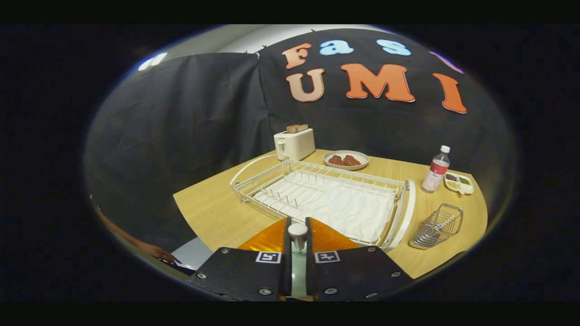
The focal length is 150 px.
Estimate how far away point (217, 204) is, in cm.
43.2
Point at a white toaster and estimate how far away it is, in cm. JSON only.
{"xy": [294, 144], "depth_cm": 64.5}
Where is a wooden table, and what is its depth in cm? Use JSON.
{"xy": [213, 208], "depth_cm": 41.4}
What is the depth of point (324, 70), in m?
0.641
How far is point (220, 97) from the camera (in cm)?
82.6
